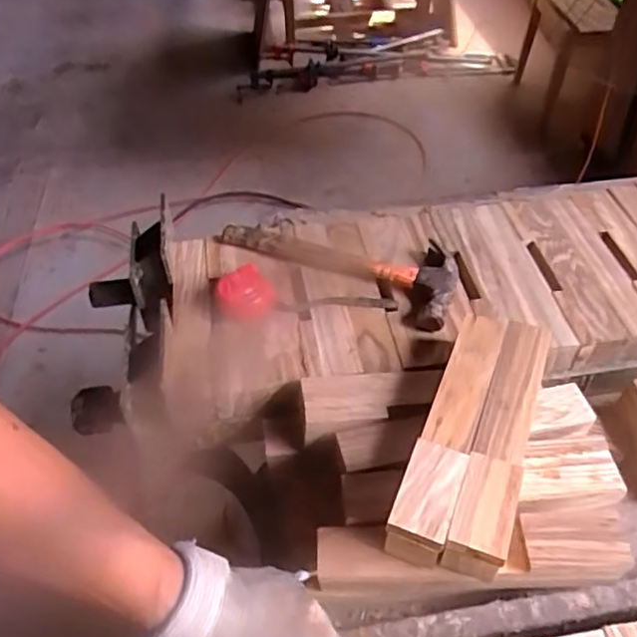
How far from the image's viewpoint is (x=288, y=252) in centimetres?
77.4

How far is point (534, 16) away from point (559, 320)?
1825 millimetres

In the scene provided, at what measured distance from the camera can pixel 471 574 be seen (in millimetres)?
525

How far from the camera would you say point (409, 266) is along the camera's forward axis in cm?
74.3

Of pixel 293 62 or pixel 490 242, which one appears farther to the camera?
pixel 293 62

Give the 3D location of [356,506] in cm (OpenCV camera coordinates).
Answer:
(3.4, 16.7, 57.0)

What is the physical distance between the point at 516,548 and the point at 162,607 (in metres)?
0.29

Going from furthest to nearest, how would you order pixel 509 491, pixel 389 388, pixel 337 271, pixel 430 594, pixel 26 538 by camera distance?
pixel 337 271, pixel 389 388, pixel 430 594, pixel 509 491, pixel 26 538

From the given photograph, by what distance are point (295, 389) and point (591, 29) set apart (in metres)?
1.96

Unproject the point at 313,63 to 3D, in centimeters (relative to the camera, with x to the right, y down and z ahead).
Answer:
(-2.1, -108.0, 265.6)

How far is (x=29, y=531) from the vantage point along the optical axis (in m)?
0.39

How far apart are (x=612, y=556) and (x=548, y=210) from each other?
46.9cm

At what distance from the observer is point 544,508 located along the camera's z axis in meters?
0.56

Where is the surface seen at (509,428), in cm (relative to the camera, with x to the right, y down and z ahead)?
(17.1, 9.8, 57.5)

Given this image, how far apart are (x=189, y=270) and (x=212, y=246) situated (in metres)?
0.04

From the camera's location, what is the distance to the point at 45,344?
1.79m

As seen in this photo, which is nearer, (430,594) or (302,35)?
(430,594)

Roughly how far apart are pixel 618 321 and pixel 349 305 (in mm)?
297

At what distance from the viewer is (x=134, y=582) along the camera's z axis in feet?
1.32

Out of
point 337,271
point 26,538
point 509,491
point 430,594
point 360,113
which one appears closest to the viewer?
point 26,538

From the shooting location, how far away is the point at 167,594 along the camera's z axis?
417mm

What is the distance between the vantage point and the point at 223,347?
690 mm

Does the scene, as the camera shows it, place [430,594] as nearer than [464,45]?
Yes
